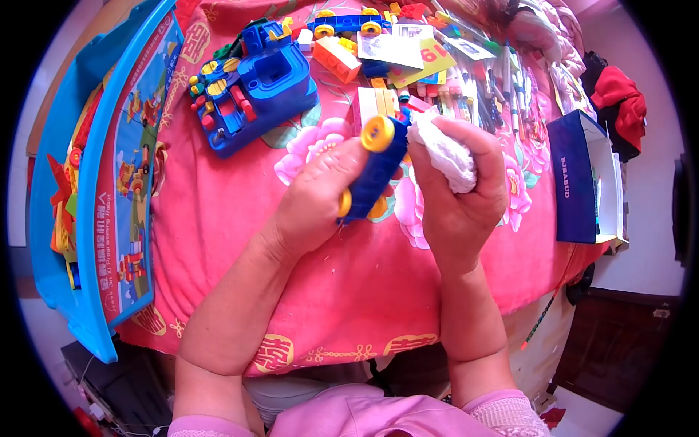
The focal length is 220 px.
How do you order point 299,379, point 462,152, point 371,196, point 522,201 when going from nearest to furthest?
point 462,152 < point 371,196 < point 522,201 < point 299,379

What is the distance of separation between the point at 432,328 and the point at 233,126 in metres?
0.329

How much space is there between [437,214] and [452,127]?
5.8 cm

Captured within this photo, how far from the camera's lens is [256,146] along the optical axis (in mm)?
226

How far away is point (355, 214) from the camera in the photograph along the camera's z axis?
0.202m

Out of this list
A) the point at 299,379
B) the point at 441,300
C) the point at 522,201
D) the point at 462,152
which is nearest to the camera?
the point at 462,152

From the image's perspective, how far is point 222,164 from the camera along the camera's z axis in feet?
0.711

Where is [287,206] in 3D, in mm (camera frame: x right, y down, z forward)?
(-46, -4, 164)

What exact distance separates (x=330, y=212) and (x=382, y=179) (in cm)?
5.3

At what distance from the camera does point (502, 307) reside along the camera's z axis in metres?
0.261

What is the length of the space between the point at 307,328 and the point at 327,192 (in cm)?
15.4

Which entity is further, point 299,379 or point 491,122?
point 299,379

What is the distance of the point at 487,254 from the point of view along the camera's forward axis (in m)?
0.247

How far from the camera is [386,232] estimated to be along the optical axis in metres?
0.226

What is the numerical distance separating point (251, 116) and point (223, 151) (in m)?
0.048

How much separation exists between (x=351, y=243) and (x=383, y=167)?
3.37 inches

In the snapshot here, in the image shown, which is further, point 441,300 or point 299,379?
point 299,379

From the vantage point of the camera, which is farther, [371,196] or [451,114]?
[451,114]

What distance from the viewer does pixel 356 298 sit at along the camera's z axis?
220mm

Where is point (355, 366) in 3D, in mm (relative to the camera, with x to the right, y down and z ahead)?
(21, 518, 614)

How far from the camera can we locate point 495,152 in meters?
0.112

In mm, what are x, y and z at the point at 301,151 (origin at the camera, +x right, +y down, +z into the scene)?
(-52, -65, 231)

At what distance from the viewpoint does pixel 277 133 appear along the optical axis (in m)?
0.231
